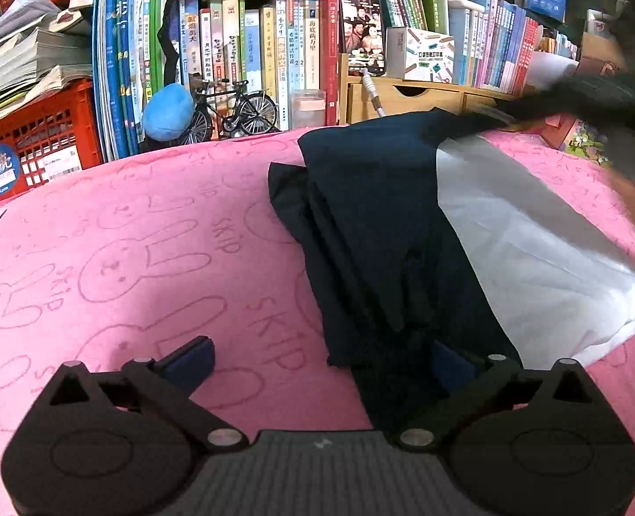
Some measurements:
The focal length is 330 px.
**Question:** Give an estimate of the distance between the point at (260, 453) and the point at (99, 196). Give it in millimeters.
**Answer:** About 364 millimeters.

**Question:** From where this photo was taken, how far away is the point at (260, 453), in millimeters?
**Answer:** It's 54 millimeters away.

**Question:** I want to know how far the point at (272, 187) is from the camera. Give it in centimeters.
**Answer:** Around 28.1 centimeters.

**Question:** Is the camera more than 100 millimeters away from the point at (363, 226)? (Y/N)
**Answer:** Y.

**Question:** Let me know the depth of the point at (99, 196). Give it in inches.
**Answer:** Roughly 12.2 inches.

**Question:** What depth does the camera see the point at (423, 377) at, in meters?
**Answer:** About 0.130 meters from the camera.

